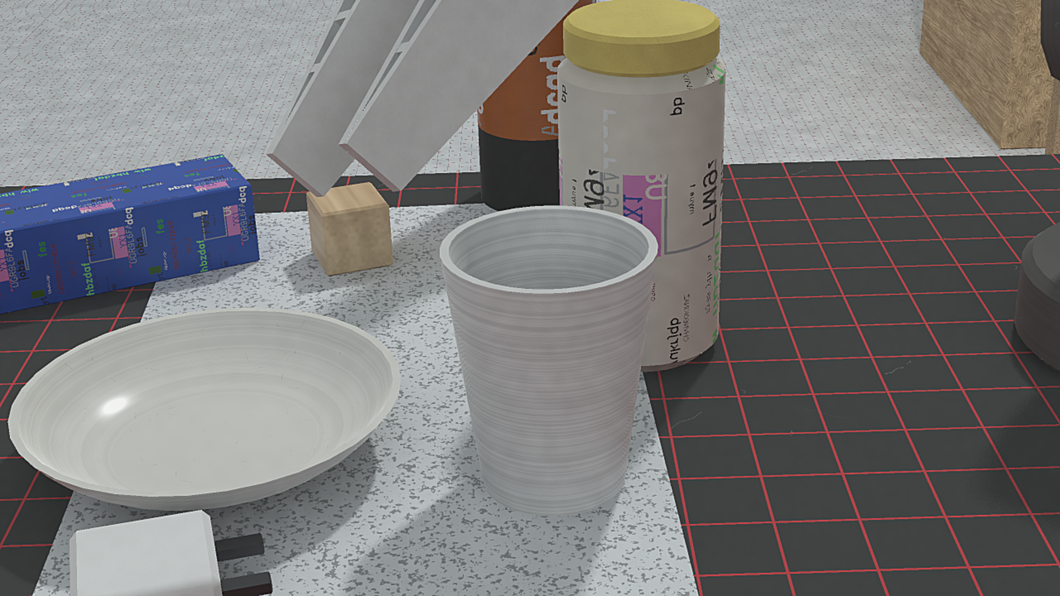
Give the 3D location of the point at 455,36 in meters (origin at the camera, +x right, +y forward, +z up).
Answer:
(-0.012, 0.258, 0.044)

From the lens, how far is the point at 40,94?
12.819 feet

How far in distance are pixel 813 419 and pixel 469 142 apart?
2.95 metres

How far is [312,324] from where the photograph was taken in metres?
0.61

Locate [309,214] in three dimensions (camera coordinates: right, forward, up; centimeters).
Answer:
(-10.3, 72.4, 3.9)

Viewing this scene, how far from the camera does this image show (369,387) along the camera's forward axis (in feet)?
1.90

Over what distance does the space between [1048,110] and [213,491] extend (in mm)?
3111

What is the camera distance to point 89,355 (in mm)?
595

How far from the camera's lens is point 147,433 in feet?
1.89

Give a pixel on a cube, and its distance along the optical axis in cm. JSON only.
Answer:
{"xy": [350, 229], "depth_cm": 70.3}

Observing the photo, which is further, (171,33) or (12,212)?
(171,33)

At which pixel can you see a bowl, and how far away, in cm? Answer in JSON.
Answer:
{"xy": [204, 407], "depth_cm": 59.4}

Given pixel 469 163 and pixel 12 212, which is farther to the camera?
pixel 469 163

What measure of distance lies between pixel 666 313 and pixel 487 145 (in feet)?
0.65

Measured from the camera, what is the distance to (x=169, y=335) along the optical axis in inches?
24.19

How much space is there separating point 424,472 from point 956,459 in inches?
7.50

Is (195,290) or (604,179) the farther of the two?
(195,290)

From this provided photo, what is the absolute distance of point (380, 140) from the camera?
0.838 feet

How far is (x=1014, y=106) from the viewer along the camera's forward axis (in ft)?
10.89
